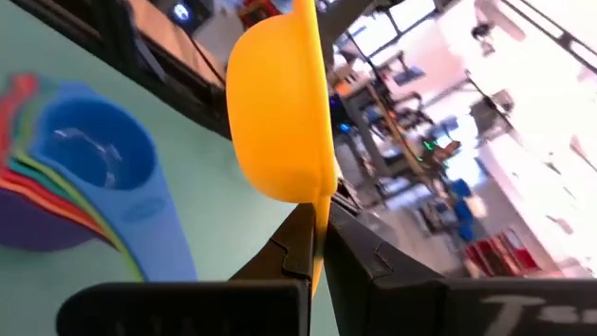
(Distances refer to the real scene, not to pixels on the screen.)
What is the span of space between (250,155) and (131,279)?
15.5 centimetres

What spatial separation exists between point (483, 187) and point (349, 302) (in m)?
3.813

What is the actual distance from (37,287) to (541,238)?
3.912 metres

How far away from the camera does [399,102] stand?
3726mm

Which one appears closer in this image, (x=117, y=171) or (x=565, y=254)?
(x=117, y=171)

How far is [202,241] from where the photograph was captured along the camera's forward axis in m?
0.257

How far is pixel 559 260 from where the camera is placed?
2963 millimetres

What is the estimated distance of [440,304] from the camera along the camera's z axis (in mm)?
39

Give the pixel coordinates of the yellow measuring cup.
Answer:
(276, 102)

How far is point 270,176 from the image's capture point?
0.089 metres

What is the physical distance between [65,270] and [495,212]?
380.1cm

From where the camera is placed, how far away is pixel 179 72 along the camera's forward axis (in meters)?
0.327

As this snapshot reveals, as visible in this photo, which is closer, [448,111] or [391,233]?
[391,233]

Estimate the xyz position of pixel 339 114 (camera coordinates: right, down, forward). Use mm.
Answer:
(434, -574, 3296)

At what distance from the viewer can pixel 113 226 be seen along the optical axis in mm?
131

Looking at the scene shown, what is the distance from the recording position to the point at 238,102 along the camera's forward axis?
83 mm

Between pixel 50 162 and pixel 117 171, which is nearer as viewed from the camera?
pixel 50 162

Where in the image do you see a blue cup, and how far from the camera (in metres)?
[92,153], 0.175 metres

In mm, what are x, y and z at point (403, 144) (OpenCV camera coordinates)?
(1060, -236, 3116)
